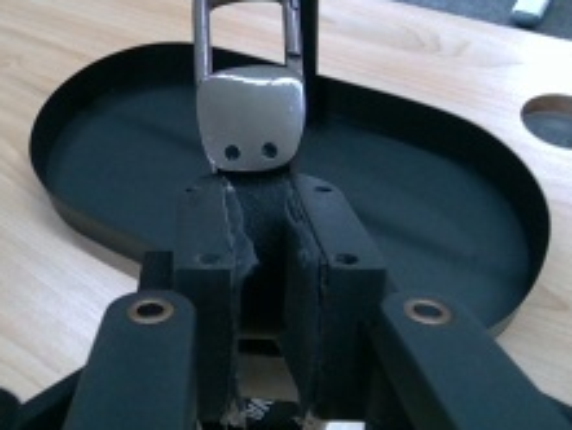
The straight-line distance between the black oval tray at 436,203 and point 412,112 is 5.5 centimetres.
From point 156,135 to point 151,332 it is 31.4 centimetres.
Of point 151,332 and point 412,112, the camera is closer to point 151,332.
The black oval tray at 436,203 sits 33.1 centimetres from the camera.
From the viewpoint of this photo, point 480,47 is 42.1 centimetres away.
